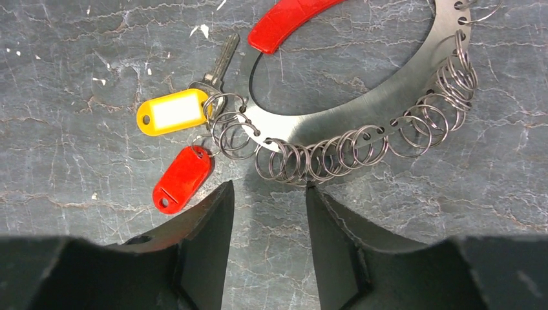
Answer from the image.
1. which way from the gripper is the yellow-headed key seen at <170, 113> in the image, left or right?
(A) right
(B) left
(B)
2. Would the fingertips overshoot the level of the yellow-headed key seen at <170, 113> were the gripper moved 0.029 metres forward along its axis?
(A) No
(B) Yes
(A)
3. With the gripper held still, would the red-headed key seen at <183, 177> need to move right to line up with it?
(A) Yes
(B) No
(A)
